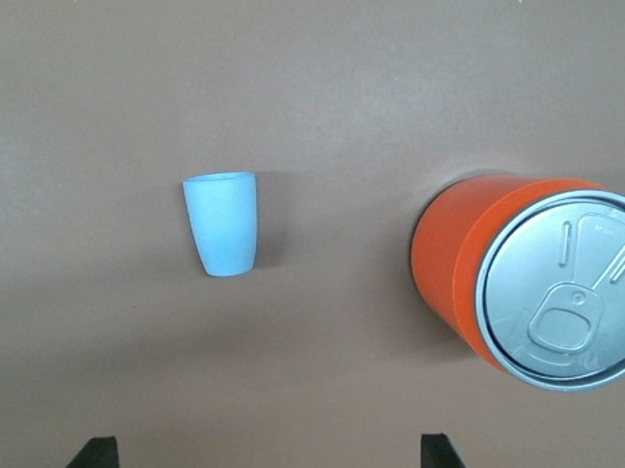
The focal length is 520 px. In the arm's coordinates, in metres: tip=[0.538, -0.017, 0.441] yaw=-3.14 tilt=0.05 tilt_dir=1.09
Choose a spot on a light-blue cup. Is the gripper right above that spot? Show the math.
Light-blue cup: pixel (219, 198)
Spot straight below the gripper: (299, 250)
Error right in the picture ≈ -0.078 m
Error up in the picture ≈ 0.063 m
Picture right, in the arm's axes = (cos(yaw), sin(yaw)) = (cos(-3.14), sin(-3.14)) = (-1.000, -0.002)
Picture up, in the arm's axes = (-sin(yaw), cos(yaw)) = (0.002, -1.000)
Move = error right · picture right + error up · picture up = -0.078 · (-1.000, -0.002) + 0.063 · (0.002, -1.000) = (0.078, -0.063) m
Goal = tip + move = (0.538, -0.017) + (0.078, -0.063) = (0.616, -0.080) m
Distance to move = √(0.078² + (-0.063)²) = 0.100 m
Lined up (within 0.02 m)? 0.100 ≥ 0.02, so no
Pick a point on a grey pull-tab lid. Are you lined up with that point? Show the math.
Grey pull-tab lid: pixel (576, 293)
Spot straight below the gripper: (299, 250)
Error right in the picture ≈ 0.228 m
Error up in the picture ≈ -0.011 m
Picture right, in the arm's axes = (cos(yaw), sin(yaw)) = (cos(-3.14), sin(-3.14)) = (-1.000, -0.002)
Picture up, in the arm's axes = (-sin(yaw), cos(yaw)) = (0.002, -1.000)
Move = error right · picture right + error up · picture up = 0.228 · (-1.000, -0.002) + (-0.011) · (0.002, -1.000) = (-0.228, 0.011) m
Goal = tip + move = (0.538, -0.017) + (-0.228, 0.011) = (0.310, -0.006) m
Distance to move = √((-0.228)² + 0.011²) = 0.228 m
Lined up (within 0.02 m)? 0.228 ≥ 0.02, so no
